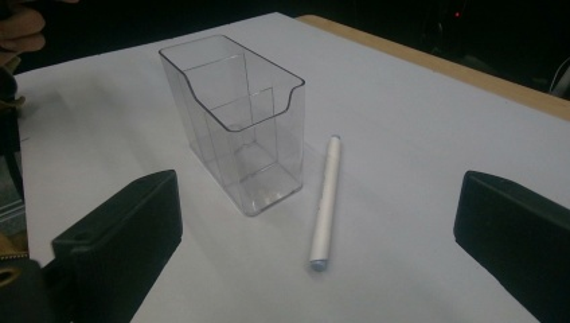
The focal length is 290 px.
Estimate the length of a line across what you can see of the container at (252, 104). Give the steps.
True size: about 16.0 cm
Edges: (221, 35), (275, 202)
Size in pixels = sqrt((275 - 221)^2 + (202 - 35)^2) = 176 px
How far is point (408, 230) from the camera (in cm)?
22.3
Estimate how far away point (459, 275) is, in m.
0.20
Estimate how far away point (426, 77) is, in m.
0.41
